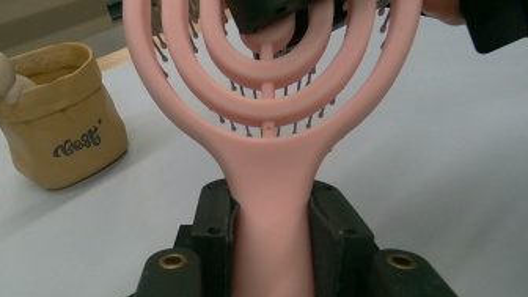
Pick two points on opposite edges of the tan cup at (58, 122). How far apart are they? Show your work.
Physical size ≈ 9.9 cm
Edge pixels: (27, 53), (83, 178)
Size in the image = √((83 − 27)² + (178 − 53)²) = 137 px
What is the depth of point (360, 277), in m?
0.070
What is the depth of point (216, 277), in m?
0.072
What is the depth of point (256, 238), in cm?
8.0
